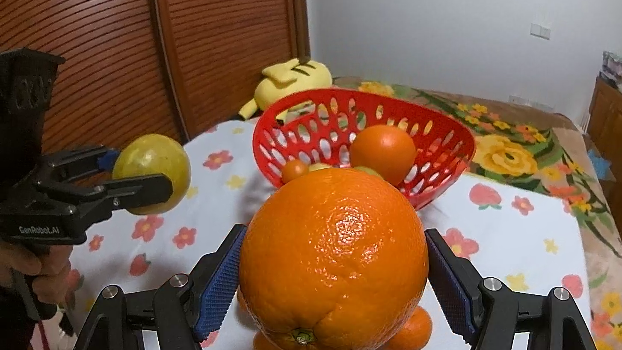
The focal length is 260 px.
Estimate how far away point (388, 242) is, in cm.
8.0
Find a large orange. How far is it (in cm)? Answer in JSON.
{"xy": [333, 256], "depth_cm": 7.5}
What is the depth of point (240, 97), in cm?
103.7
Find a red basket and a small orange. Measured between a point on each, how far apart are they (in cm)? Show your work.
Red basket: pixel (321, 134), depth ≈ 37.3 cm
Small orange: pixel (383, 148), depth ≈ 29.5 cm
Gap in the image plane ≈ 7.7 cm
Depth gap = 37.3 - 29.5 = 7.8 cm
Straight-line distance = √(gap in the image plane² + depth gap²) = √(7.7² + 7.8²) = 11.0 cm
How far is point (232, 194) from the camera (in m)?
0.341
